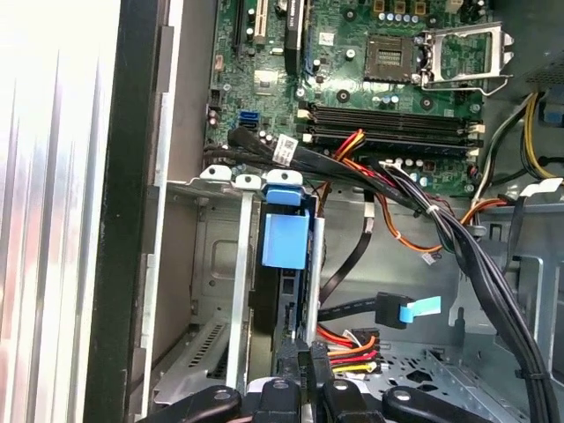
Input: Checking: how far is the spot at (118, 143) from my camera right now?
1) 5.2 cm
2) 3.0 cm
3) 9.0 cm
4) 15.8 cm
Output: 4)
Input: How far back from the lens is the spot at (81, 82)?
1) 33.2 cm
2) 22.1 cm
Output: 1)
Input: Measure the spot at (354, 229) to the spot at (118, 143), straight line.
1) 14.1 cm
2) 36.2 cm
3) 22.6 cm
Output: 3)
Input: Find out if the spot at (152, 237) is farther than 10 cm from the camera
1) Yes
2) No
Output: 1)
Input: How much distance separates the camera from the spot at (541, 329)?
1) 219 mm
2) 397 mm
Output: 1)
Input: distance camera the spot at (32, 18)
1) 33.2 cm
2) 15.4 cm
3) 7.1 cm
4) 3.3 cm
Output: 1)
